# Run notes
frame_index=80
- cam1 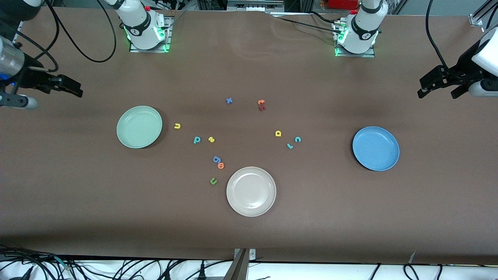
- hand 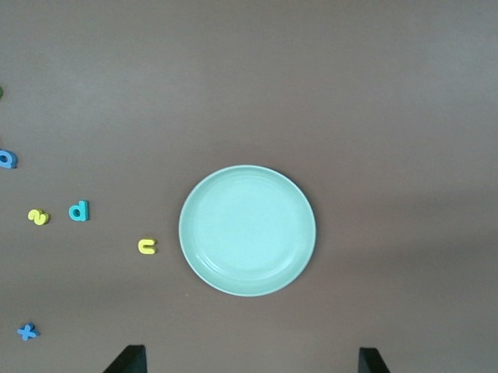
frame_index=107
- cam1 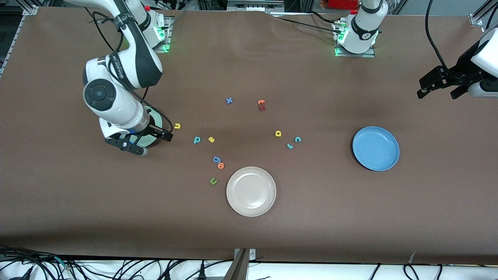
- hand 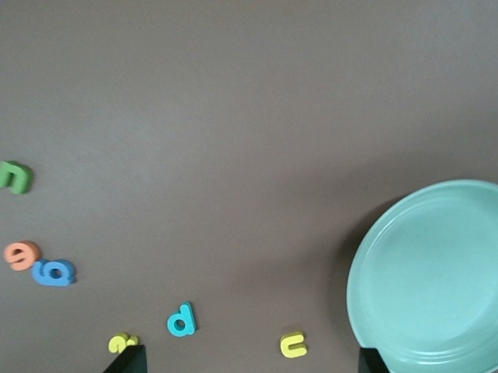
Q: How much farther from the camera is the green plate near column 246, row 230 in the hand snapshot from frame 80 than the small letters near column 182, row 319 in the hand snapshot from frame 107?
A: 20.2cm
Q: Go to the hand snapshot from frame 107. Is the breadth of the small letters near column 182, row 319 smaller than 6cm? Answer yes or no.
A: yes
